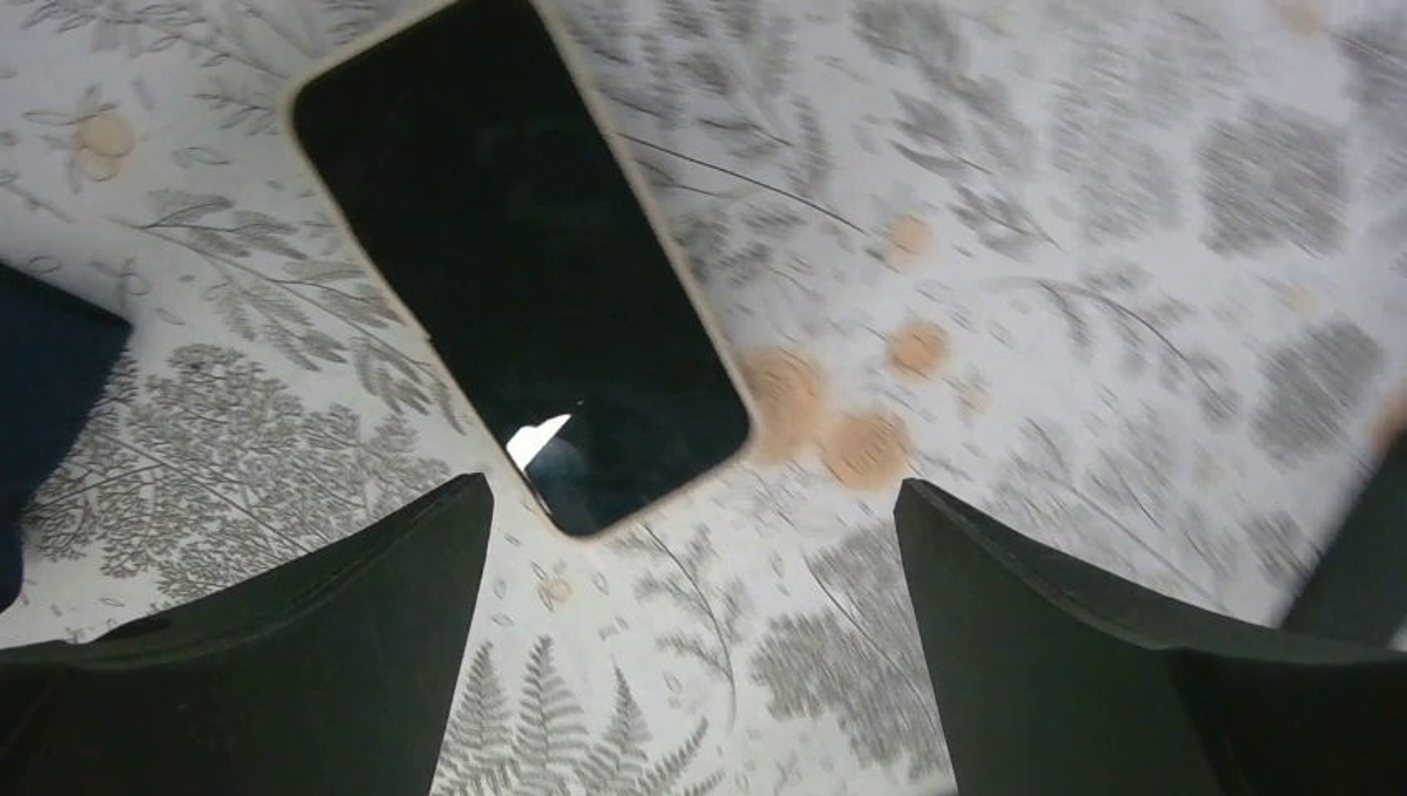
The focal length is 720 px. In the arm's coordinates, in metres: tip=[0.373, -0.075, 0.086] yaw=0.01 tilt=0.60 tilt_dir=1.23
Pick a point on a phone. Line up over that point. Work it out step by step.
Phone: pixel (472, 169)
Where the gripper would land: (645, 398)
Error right in the picture ≈ -0.044 m
Error up in the picture ≈ 0.065 m
Picture right, in the arm's axes = (cos(yaw), sin(yaw)) = (cos(0.01), sin(0.01)) = (1.000, 0.010)
Picture up, in the arm's axes = (-sin(yaw), cos(yaw)) = (-0.010, 1.000)
Move = error right × picture right + error up × picture up = -0.044 × (1.000, 0.010) + 0.065 × (-0.010, 1.000) = (-0.045, 0.065) m
Target = tip + move = (0.373, -0.075) + (-0.045, 0.065) = (0.328, -0.010) m
Distance to move = √((-0.045)² + 0.065²) = 0.079 m
Lined up before the move (within 0.02 m)? 0.079 ≥ 0.02, so no
